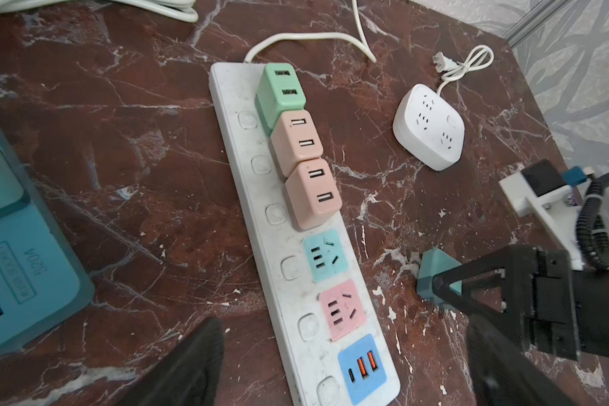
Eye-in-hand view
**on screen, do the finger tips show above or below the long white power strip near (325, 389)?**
above

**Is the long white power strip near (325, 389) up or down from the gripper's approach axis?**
down

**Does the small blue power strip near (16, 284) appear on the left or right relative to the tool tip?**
left

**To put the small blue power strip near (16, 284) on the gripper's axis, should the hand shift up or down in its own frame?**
down

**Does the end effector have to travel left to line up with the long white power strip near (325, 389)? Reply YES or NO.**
YES

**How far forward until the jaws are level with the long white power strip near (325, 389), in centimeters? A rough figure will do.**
5 cm

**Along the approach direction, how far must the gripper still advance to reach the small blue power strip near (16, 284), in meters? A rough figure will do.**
0.05 m

